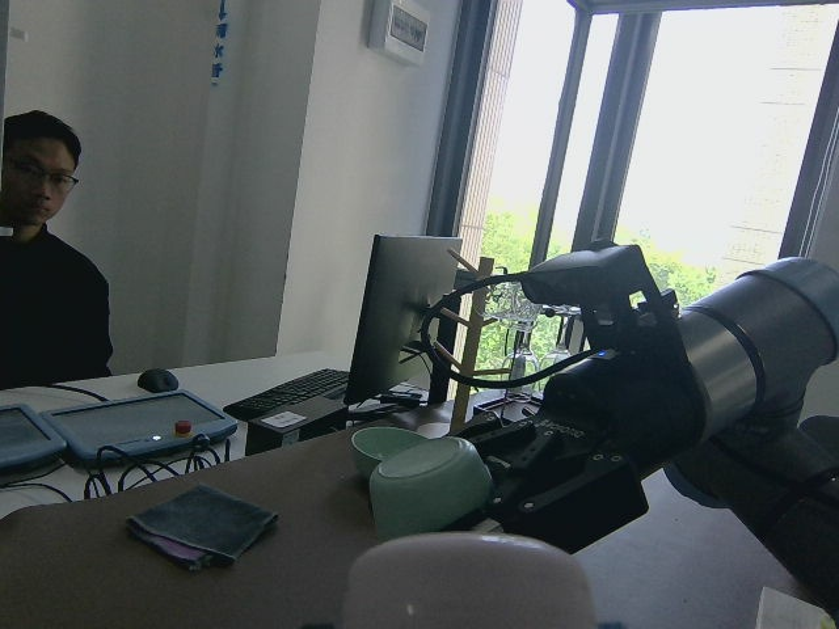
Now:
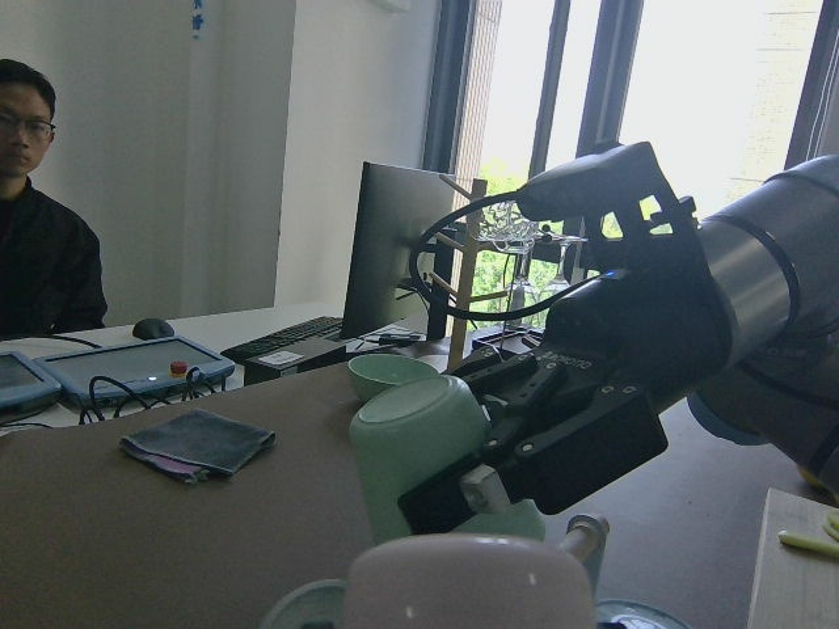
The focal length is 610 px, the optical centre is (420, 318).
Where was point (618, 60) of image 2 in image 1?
[623, 122]
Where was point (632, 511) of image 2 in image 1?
[628, 611]
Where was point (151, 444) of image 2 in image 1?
[156, 525]
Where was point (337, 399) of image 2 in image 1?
[339, 472]
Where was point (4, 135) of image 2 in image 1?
[27, 186]
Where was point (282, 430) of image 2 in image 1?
[284, 509]
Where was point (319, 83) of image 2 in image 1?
[331, 133]
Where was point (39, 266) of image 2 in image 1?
[50, 311]
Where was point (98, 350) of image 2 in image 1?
[105, 404]
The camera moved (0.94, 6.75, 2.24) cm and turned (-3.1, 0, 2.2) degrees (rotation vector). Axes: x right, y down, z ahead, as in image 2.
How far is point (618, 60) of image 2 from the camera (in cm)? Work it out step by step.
Same point in image 1: (623, 122)
Lens distortion: small
With the camera's turn undone = (623, 122) rotated by (3.1, 0, -2.2) degrees = (619, 77)
Parallax in y = 77 - 60 = 17 px
Pixels from centre = 77 - 318 = -241 px
Depth = (focal length * move down - pixels from centre * move ahead) / parallax = (610 * 6.75 - (-241) * 2.24) / 17 = (4117.5 - (-539.84)) / 17 = 4657.34 / 17 = 274.0 cm
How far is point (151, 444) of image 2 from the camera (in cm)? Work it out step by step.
Same point in image 1: (156, 525)
Lens distortion: small
With the camera's turn undone = (156, 525) rotated by (3.1, 0, -2.2) degrees = (168, 499)
Parallax in y = 499 - 444 = 55 px
Pixels from centre = 499 - 318 = 181 px
Depth = (focal length * move down - pixels from centre * move ahead) / parallax = (610 * 6.75 - 181 * 2.24) / 55 = (4117.5 - 405.44) / 55 = 3712.06 / 55 = 67.5 cm
